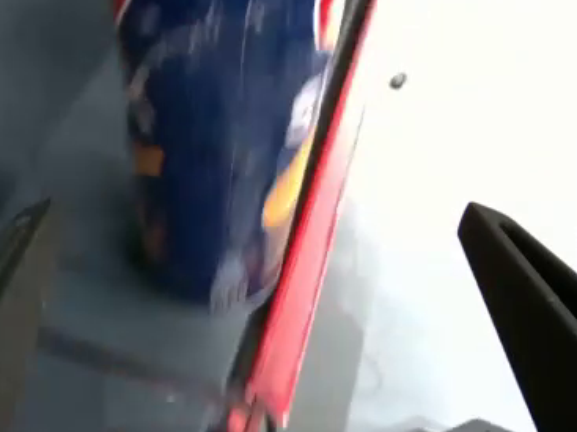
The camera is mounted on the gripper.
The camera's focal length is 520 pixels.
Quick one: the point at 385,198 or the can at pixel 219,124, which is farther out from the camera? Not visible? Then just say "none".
the point at 385,198
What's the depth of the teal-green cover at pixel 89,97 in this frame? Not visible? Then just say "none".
none
